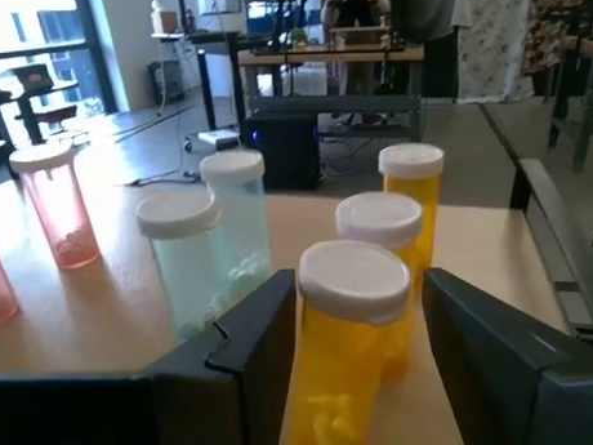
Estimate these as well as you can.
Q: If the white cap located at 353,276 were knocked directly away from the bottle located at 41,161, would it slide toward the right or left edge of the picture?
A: Right
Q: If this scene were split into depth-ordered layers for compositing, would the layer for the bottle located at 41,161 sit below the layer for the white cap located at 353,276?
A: Yes
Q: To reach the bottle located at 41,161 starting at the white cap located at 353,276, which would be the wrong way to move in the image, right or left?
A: Right
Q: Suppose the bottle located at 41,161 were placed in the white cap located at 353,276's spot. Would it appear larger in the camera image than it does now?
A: Yes
